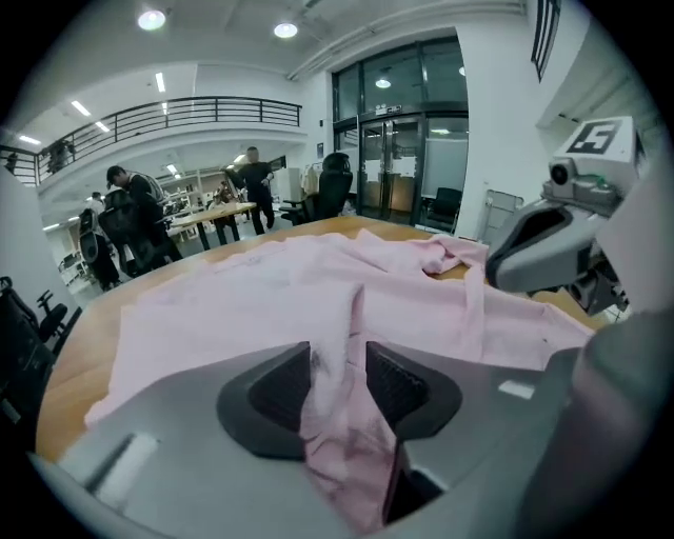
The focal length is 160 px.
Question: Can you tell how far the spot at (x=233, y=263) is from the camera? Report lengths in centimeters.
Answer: The camera sees the spot at (x=233, y=263) at a depth of 30.0 centimeters.

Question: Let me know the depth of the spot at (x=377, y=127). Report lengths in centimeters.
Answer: Relative to the camera, the spot at (x=377, y=127) sits at a depth of 306.8 centimeters.

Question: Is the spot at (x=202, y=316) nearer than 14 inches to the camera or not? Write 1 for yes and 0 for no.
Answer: 1

